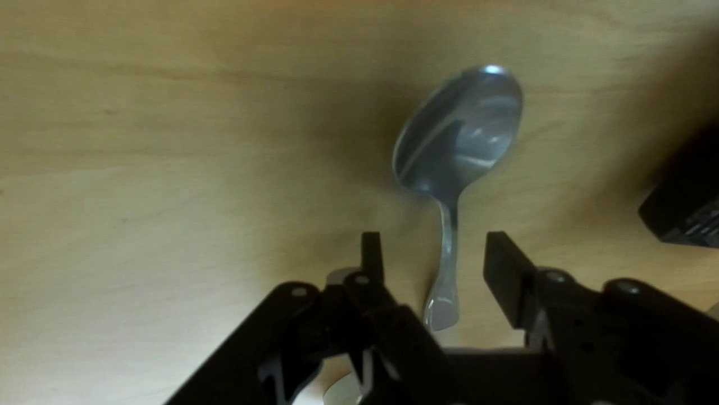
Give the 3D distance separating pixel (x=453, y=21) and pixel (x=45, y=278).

~16.5 centimetres

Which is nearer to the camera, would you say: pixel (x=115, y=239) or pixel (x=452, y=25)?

pixel (x=452, y=25)

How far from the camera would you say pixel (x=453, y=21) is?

~11.4 centimetres

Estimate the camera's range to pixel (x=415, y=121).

~13.3 centimetres

